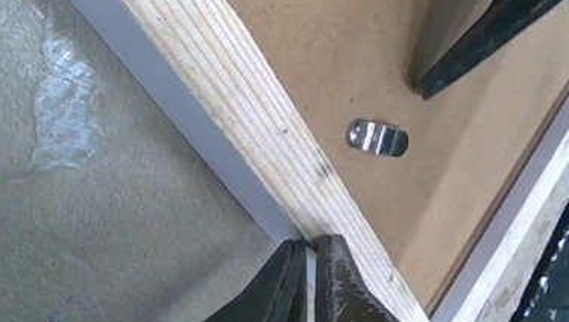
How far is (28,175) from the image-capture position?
4.60 inches

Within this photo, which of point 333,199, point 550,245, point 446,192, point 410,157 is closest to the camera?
point 333,199

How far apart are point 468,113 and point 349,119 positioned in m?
0.057

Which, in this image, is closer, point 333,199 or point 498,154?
point 333,199

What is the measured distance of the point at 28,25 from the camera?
109 millimetres

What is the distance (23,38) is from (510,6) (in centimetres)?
9.8

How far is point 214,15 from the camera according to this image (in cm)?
10.9

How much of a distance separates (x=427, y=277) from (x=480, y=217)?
0.032m

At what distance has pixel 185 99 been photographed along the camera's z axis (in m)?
0.117

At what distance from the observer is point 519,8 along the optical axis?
138mm

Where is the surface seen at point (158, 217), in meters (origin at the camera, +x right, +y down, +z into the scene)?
(-0.026, 0.012, 0.139)

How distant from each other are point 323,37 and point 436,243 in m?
0.093

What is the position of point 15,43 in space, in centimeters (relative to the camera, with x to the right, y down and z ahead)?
(-4.3, -1.9, 10.8)

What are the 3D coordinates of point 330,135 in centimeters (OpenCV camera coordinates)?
(1.1, -0.6, 15.4)

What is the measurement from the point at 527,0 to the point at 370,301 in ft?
0.251

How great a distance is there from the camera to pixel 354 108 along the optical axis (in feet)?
0.517

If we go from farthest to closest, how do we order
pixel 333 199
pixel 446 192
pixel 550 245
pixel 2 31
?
pixel 550 245 → pixel 446 192 → pixel 333 199 → pixel 2 31

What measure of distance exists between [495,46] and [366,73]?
0.031 metres

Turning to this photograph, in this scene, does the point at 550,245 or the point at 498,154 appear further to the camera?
the point at 550,245

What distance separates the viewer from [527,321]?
1.028 ft

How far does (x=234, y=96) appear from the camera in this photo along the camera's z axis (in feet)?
0.384

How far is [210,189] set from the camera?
0.147 metres

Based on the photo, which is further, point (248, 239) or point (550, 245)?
point (550, 245)
